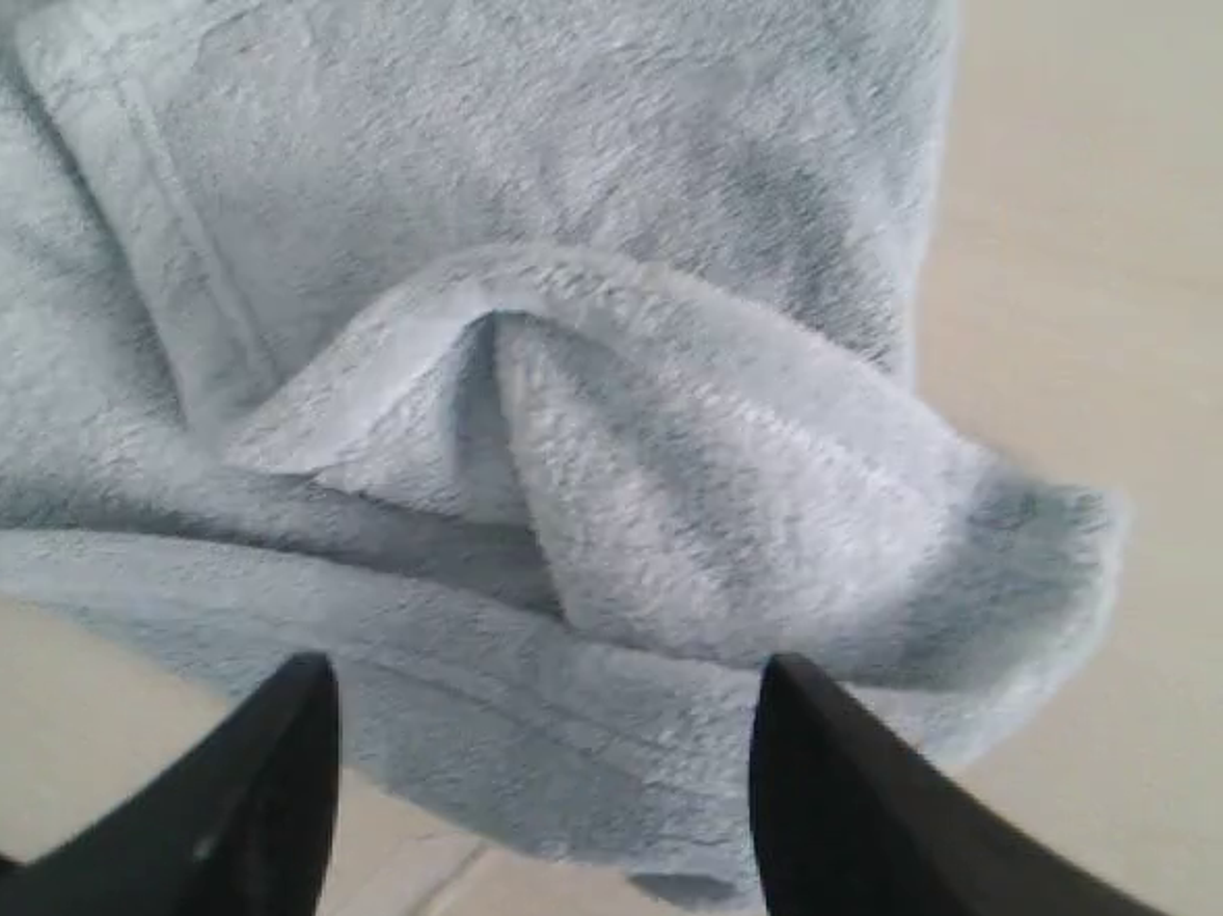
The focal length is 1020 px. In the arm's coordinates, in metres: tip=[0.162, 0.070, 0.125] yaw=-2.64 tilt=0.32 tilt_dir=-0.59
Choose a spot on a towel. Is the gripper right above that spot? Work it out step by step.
Towel: at (520, 250)
Going straight down, the gripper lands at: (614, 573)
Error right in the image ≈ -0.020 m
Error up in the image ≈ 0.067 m
Image right, in the arm's axes = (cos(yaw), sin(yaw)) = (cos(-2.64), sin(-2.64)) = (-0.877, -0.481)
Image up, in the arm's axes = (-sin(yaw), cos(yaw)) = (0.481, -0.877)
Move = error right × image right + error up × image up = -0.020 × (-0.877, -0.481) + 0.067 × (0.481, -0.877) = (0.050, -0.049) m
New position = tip + move = (0.162, 0.070) + (0.050, -0.049) = (0.212, 0.021) m
Distance to move = √(0.050² + (-0.049)²) = 0.070 m
Lined up (within 0.02 m)? 0.070 ≥ 0.02, so no
